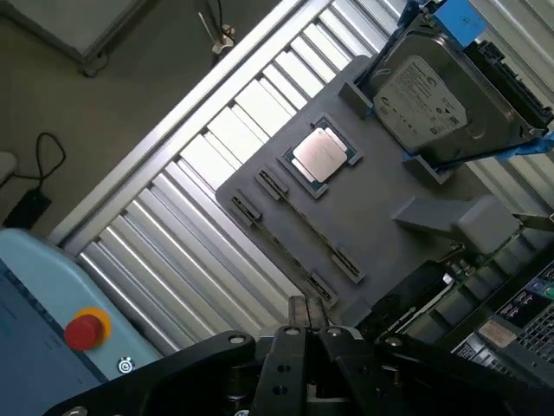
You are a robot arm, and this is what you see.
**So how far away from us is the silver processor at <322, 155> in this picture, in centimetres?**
33 cm.

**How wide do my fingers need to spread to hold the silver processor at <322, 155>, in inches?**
2 in.

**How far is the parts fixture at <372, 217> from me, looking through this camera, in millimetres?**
344 mm.

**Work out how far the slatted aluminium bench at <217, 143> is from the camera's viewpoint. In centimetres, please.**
36 cm.

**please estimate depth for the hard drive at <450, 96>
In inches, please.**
9 in.

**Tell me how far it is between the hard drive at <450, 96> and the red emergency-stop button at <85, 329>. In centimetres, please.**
35 cm.

